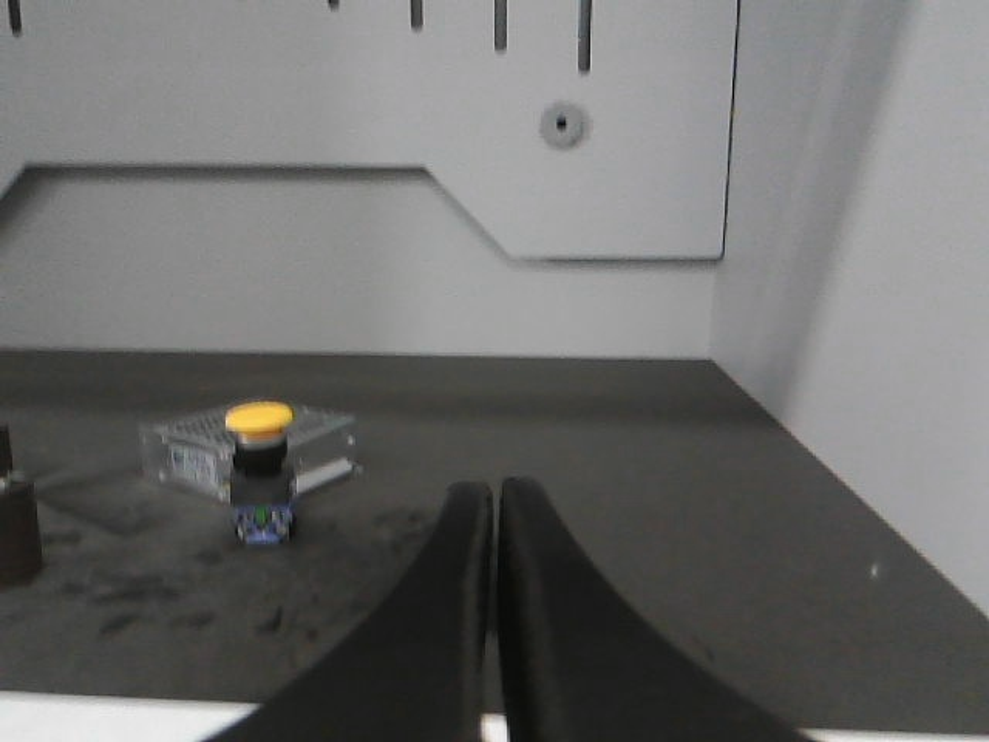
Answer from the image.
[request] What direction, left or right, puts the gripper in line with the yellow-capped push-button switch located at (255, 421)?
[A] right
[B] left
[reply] B
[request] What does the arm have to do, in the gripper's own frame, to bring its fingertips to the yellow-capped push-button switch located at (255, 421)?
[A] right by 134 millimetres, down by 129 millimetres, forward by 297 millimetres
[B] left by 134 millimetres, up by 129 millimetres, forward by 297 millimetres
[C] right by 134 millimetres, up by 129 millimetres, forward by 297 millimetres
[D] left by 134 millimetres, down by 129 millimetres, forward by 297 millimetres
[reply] D
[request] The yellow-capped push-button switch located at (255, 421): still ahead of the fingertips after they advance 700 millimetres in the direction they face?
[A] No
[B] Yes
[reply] A
